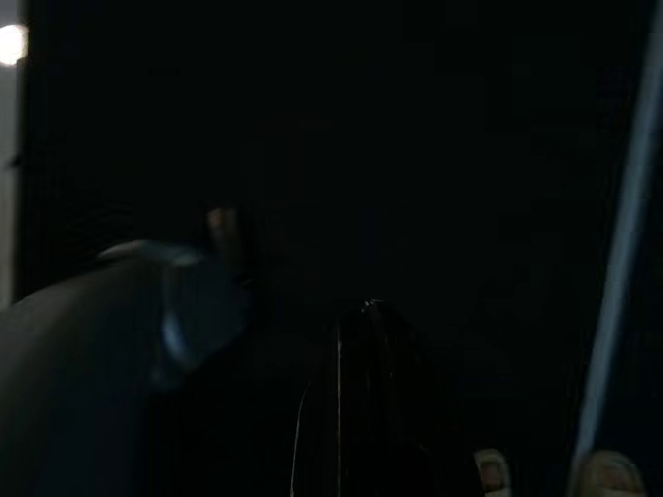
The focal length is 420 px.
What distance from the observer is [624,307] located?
2.159 feet

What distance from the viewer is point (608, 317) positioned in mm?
660

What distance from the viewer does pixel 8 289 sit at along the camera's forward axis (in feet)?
2.104

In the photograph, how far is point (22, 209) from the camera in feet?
2.129

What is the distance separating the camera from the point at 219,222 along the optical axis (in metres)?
0.623

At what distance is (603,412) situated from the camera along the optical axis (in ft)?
2.233

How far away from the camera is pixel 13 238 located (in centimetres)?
65.4
